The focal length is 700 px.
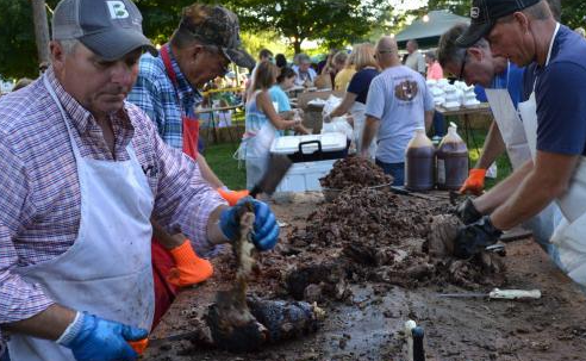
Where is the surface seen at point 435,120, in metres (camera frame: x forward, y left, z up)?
(13.58, -2.76, 1.16)

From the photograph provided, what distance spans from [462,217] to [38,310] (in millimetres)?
2201

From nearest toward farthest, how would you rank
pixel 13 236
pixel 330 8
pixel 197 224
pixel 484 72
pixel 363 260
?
1. pixel 13 236
2. pixel 197 224
3. pixel 363 260
4. pixel 484 72
5. pixel 330 8

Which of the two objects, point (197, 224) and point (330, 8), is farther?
point (330, 8)

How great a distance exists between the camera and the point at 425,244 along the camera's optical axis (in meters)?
3.63

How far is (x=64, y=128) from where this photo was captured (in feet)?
7.63

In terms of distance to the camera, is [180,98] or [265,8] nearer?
[180,98]

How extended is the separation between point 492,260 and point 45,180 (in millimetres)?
2061

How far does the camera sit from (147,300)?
9.06 feet

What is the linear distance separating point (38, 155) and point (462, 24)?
315 cm

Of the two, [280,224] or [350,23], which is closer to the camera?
[280,224]

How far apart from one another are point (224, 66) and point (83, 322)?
1.91m

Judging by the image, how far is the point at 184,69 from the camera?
3711mm

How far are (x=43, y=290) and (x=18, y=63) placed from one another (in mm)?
23324

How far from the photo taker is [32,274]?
2278mm

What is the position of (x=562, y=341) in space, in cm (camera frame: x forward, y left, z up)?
(246, -96, -57)

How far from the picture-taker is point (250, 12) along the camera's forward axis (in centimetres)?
2782

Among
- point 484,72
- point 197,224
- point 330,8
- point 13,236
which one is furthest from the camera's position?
point 330,8

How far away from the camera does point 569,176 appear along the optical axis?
282 cm

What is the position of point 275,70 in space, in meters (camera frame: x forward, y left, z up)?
(9.36, 0.23, 1.45)

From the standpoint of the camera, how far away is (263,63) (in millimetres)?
9074

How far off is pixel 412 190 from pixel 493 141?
31.9 inches

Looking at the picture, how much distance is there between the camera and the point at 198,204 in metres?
2.97
